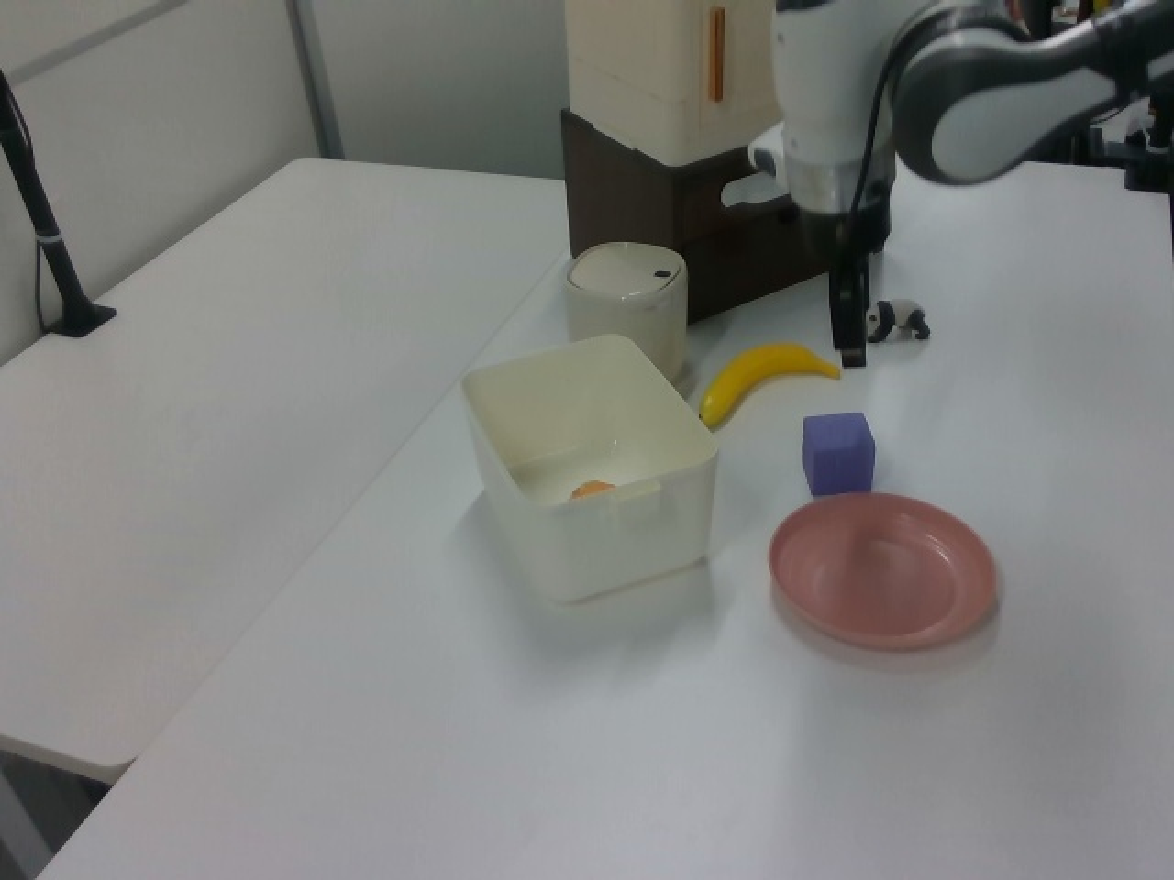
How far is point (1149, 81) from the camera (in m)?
0.75
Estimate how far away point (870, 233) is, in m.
0.93
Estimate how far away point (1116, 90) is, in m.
0.75
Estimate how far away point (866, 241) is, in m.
0.94
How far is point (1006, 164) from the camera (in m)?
0.78
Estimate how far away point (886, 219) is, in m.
0.94
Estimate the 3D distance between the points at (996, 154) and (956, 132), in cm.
3.5
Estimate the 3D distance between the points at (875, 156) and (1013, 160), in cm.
12.6
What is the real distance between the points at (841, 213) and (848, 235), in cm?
2.5
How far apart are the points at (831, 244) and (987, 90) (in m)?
0.22
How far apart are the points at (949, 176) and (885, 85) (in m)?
0.11
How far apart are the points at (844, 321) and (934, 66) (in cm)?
24.8
